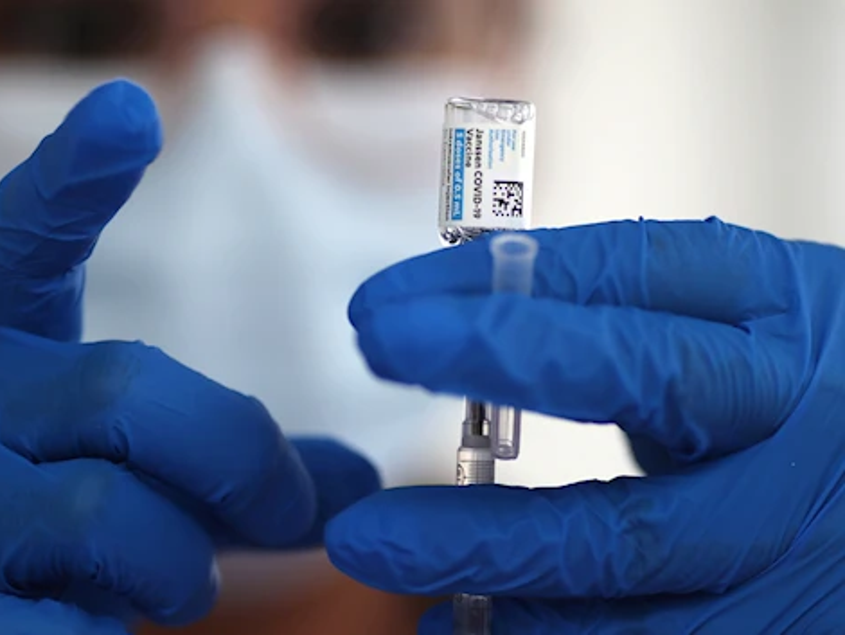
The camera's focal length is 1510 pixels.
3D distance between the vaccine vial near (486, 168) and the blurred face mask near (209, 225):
11.2 cm.
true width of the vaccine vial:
1.6 cm.
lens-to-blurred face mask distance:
36.1 cm.
